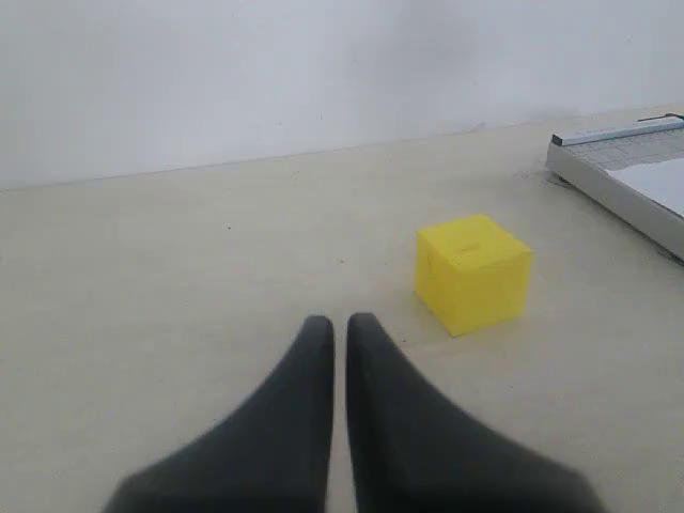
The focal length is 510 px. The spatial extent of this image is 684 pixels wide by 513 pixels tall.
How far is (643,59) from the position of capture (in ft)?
2.36

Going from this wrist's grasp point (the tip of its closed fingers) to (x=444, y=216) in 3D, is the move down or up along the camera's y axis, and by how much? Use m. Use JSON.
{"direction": "up", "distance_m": 0.046}

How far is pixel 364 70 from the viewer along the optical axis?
0.64 meters

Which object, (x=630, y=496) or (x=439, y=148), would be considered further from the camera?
(x=439, y=148)

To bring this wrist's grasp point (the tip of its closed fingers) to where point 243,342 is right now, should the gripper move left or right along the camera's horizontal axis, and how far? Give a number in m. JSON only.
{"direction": "left", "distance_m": 0.067}

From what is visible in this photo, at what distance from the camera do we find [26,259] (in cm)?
48.0

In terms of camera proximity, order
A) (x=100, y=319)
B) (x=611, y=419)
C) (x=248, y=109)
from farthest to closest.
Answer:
(x=248, y=109)
(x=100, y=319)
(x=611, y=419)

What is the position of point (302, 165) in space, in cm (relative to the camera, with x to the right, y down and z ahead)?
(-3.9, -8.5, 63.8)

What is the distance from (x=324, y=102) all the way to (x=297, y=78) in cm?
4.6

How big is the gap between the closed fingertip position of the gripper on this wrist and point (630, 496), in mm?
253

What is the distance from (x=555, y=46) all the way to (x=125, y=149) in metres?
0.56

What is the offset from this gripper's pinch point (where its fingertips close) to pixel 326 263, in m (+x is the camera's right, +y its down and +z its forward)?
(-0.007, -0.001, 0.342)

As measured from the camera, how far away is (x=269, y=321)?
40.1cm

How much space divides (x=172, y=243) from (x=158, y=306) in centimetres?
9.3

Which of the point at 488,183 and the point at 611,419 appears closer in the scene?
the point at 611,419

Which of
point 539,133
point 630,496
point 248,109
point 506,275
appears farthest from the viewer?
point 539,133

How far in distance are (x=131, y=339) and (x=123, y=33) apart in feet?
1.15

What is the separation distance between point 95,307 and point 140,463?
160 mm

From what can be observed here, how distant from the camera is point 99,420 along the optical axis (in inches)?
12.98

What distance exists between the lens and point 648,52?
0.71 metres

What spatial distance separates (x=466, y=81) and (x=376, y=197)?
0.765 ft

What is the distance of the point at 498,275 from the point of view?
37.1cm

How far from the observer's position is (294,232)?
0.51 metres

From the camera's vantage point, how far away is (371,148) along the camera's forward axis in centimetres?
67.8

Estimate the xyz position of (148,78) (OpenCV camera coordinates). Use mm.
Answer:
(-212, -177, 592)

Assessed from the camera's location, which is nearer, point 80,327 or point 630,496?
point 630,496

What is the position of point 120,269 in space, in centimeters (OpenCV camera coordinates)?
(-19.1, 3.3, 46.3)
